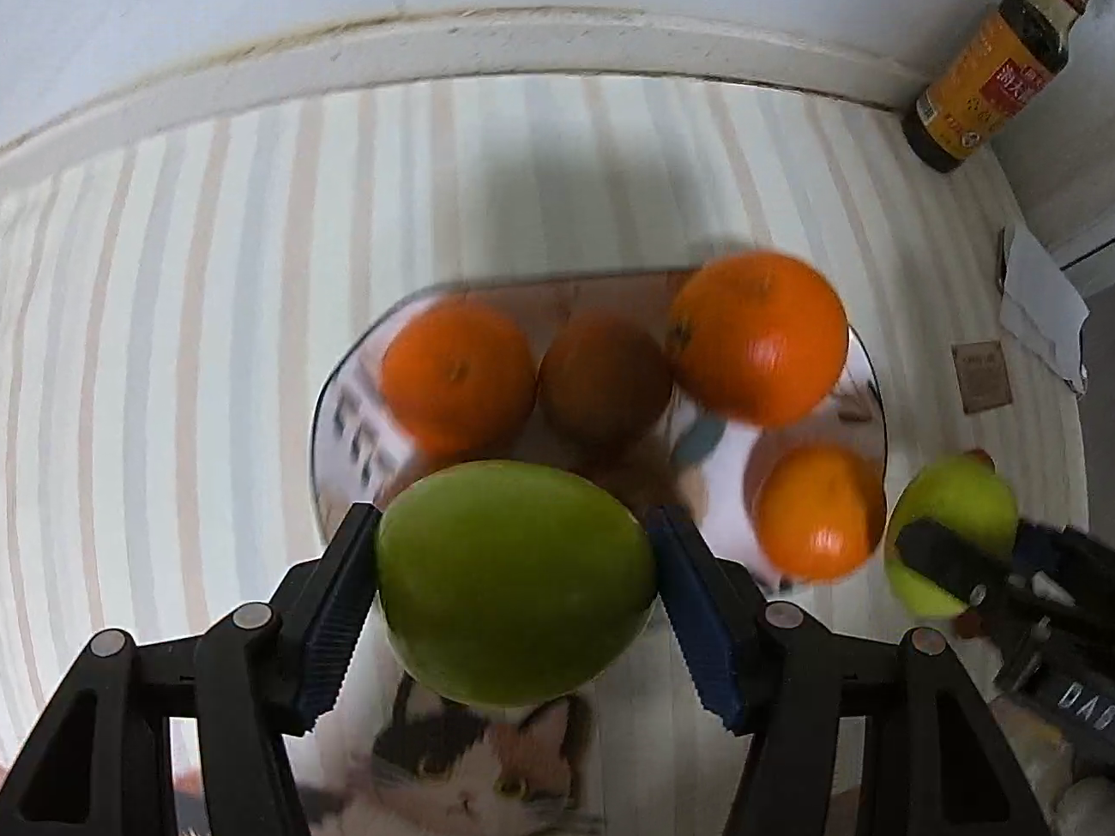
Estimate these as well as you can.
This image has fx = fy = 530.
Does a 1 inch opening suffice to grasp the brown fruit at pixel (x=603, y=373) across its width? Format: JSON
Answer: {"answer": false}
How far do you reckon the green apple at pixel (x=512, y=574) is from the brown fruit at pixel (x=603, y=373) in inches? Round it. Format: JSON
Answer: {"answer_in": 5}
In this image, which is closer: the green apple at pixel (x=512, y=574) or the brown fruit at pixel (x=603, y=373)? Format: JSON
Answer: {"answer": "green apple"}
